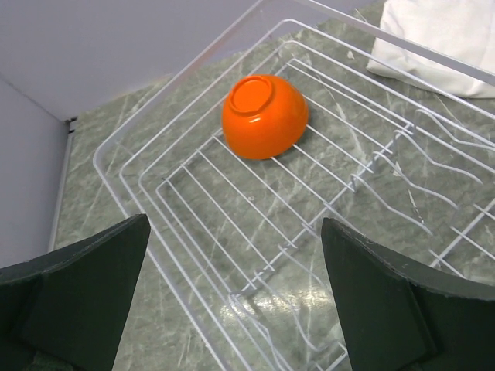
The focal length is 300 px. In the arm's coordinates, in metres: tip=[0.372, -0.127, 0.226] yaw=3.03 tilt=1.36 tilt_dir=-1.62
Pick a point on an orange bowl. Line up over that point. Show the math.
Orange bowl: at (265, 115)
Where the gripper would land: (298, 289)
Offset right in the image ≈ -0.013 m
Offset up in the image ≈ 0.180 m
Image right, in the arm's axes = (cos(yaw), sin(yaw)) = (cos(3.03), sin(3.03)) = (-0.994, 0.111)
Image up, in the arm's axes = (-sin(yaw), cos(yaw)) = (-0.111, -0.994)
Move = offset right × image right + offset up × image up = -0.013 × (-0.994, 0.111) + 0.180 × (-0.111, -0.994) = (-0.007, -0.180) m
Goal = tip + move = (0.372, -0.127) + (-0.007, -0.180) = (0.365, -0.307) m
Distance to move = √((-0.007)² + (-0.180)²) = 0.180 m
Lined up to begin with (within 0.02 m)? 0.180 ≥ 0.02, so no
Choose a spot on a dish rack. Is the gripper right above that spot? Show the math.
Dish rack: at (392, 158)
Where the gripper would land: (298, 289)
Offset right in the image ≈ 0.122 m
Offset up in the image ≈ 0.142 m
Image right, in the arm's axes = (cos(yaw), sin(yaw)) = (cos(3.03), sin(3.03)) = (-0.994, 0.111)
Image up, in the arm's axes = (-sin(yaw), cos(yaw)) = (-0.111, -0.994)
Move = offset right × image right + offset up × image up = 0.122 × (-0.994, 0.111) + 0.142 × (-0.111, -0.994) = (-0.137, -0.128) m
Goal = tip + move = (0.372, -0.127) + (-0.137, -0.128) = (0.235, -0.255) m
Distance to move = √((-0.137)² + (-0.128)²) = 0.187 m
Lined up (within 0.02 m)? 0.187 ≥ 0.02, so no
